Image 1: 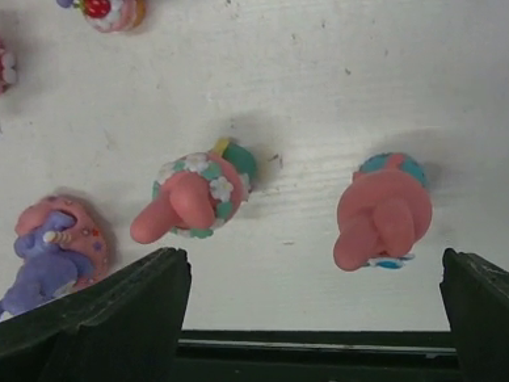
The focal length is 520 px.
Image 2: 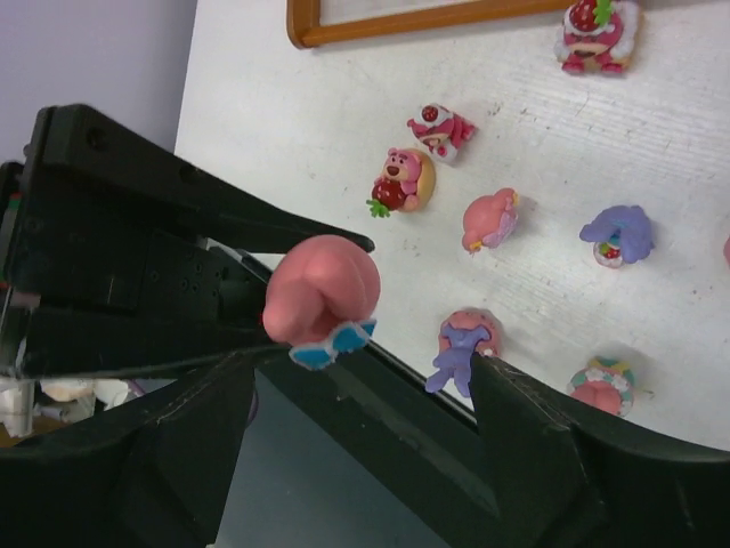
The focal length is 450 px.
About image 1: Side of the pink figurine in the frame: right.
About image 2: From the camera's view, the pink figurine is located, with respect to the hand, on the right.
